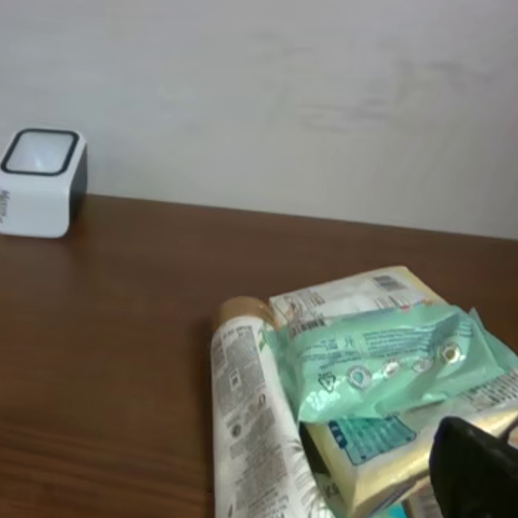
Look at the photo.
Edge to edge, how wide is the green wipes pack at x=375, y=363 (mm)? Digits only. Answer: 59
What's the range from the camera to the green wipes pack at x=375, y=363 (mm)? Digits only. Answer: 259
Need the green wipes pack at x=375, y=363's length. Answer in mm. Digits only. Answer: 114
